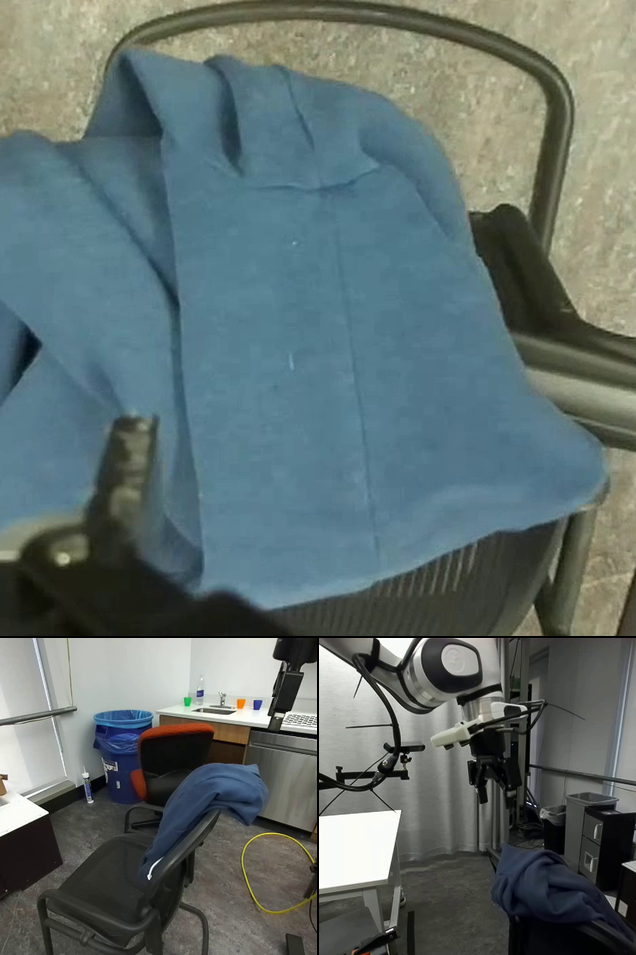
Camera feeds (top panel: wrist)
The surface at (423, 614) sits 104 centimeters from the camera.
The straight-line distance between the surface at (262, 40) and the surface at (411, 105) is 21 centimeters.
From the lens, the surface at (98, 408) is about 32 centimeters away.
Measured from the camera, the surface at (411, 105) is 129 centimeters away.
